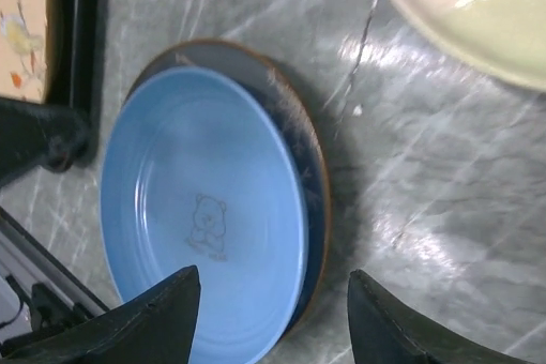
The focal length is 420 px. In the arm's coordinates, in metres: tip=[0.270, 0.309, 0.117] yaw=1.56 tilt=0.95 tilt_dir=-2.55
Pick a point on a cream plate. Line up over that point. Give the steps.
Cream plate: at (537, 30)
Spot straight below the gripper: (395, 241)
Gap right in the picture ≈ 0.068 m
Gap up in the picture ≈ 0.086 m
Picture right, in the arm's axes = (cos(yaw), sin(yaw)) = (cos(1.56), sin(1.56)) = (0.011, 1.000)
Picture up, in the arm's axes = (-sin(yaw), cos(yaw)) = (-1.000, 0.011)
Move = gap right × picture right + gap up × picture up = 0.068 × (0.011, 1.000) + 0.086 × (-1.000, 0.011) = (-0.085, 0.069) m
New position = tip + move = (0.270, 0.309) + (-0.085, 0.069) = (0.185, 0.378) m
Length of the move = √((-0.085)² + 0.069²) = 0.109 m
Already lined up (within 0.02 m)? 0.109 ≥ 0.02, so no
